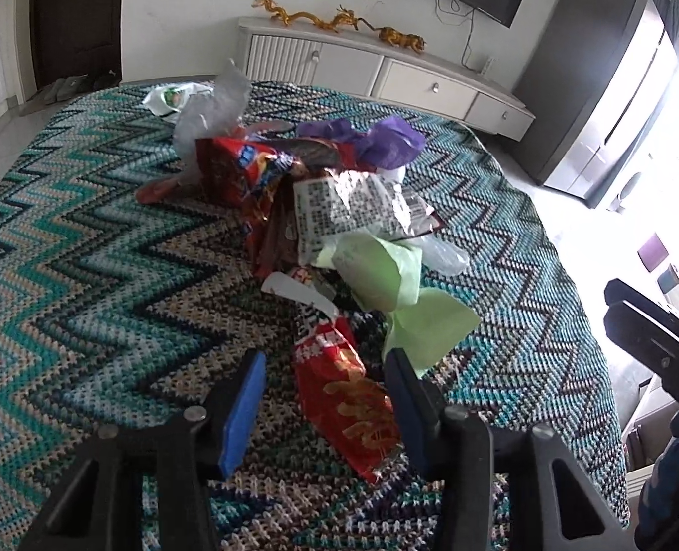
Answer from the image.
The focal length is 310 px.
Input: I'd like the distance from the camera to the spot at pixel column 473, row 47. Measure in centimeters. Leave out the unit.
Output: 135.1
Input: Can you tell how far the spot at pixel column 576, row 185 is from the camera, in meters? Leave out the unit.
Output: 1.759
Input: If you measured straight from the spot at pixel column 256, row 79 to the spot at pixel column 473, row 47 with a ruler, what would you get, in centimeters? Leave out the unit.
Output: 134.2
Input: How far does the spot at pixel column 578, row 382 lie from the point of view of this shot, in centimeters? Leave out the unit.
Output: 18.7
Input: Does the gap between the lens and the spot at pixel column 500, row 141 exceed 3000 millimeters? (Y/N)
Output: N
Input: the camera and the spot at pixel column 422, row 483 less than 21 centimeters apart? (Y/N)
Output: Y
